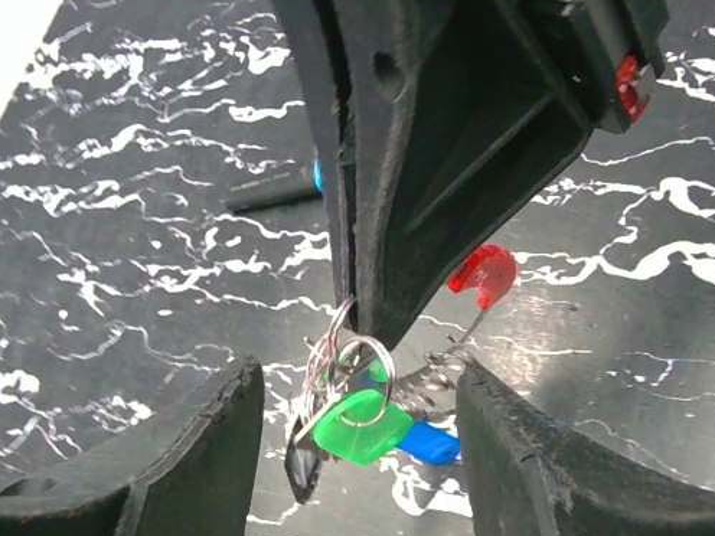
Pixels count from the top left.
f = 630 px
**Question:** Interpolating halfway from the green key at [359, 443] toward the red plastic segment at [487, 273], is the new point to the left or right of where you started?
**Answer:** Right

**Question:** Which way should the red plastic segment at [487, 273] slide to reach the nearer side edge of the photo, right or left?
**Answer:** Right

